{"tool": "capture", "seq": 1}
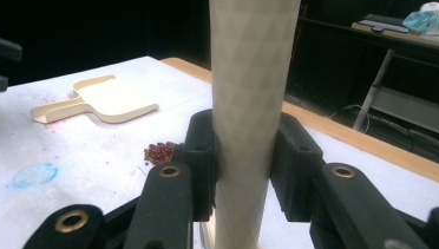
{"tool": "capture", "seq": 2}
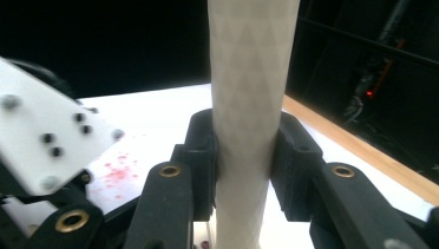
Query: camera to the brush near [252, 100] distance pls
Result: 7.5 cm
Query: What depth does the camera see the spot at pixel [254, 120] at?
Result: 7.8 cm
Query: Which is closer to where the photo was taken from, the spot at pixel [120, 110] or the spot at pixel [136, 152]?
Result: The spot at pixel [136, 152]
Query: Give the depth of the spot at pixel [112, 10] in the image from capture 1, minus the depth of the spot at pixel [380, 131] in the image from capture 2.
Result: -54.2 cm
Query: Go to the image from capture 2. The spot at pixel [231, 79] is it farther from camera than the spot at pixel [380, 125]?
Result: No
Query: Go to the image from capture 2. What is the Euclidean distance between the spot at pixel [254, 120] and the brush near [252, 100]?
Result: 0.7 cm
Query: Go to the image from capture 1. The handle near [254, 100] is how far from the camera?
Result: 7.5 cm
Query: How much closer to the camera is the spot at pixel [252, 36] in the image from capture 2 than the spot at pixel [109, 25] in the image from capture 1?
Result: 118.6 cm
